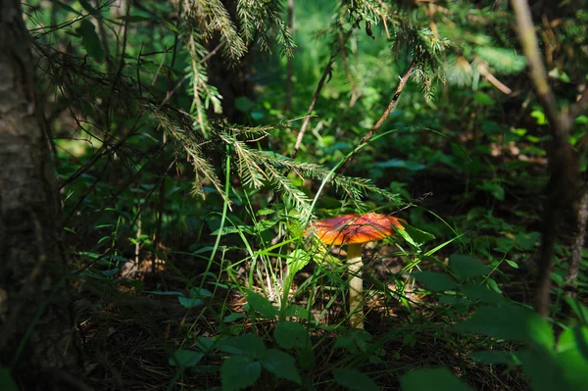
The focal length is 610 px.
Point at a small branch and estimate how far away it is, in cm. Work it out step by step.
Position in the image: (317, 95)
Edges: (292, 158), (351, 27)
Size in pixels = √((351 - 292)² + (158 - 27)²) = 144 px
Actual size ≈ 21.4 cm
Depth = focal length × actual size / size in pixels = 610 × 21.4 / 144 = 90.7 cm
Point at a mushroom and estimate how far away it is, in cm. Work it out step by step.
Position in the image: (354, 242)
Edges: (352, 326), (357, 215)
Size in pixels = √((357 - 352)² + (326 - 215)²) = 111 px
Actual size ≈ 15.4 cm
Depth = focal length × actual size / size in pixels = 610 × 15.4 / 111 = 84.6 cm
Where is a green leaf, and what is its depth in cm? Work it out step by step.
Position in the image: (511, 324)
Edges: (459, 324), (553, 333)
Size in pixels = √((553 - 459)² + (333 - 324)²) = 94 px
Actual size ≈ 9.5 cm
Depth = focal length × actual size / size in pixels = 610 × 9.5 / 94 = 61.6 cm
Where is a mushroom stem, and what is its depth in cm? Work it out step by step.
Position in the image: (355, 284)
Edges: (354, 243), (357, 327)
Size in pixels = √((357 - 354)² + (327 - 243)²) = 84 px
Actual size ≈ 12.3 cm
Depth = focal length × actual size / size in pixels = 610 × 12.3 / 84 = 89.3 cm
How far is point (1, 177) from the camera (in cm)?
63.7
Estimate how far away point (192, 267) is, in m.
1.076
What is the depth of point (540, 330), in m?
0.602
